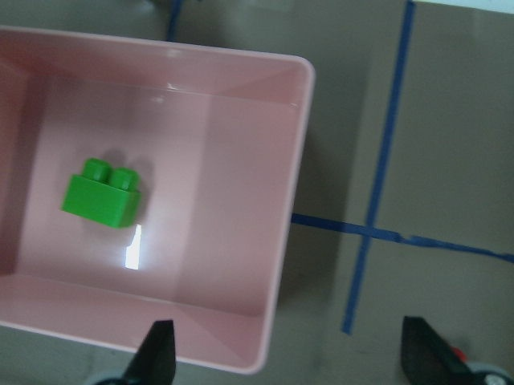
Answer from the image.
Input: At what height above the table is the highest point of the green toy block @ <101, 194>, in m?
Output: Approx. 0.040 m
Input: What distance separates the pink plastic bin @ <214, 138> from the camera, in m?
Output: Approx. 0.387 m
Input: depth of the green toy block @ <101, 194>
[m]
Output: Approx. 0.359 m
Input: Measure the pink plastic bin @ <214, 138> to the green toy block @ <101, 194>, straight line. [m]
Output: Approx. 0.124 m
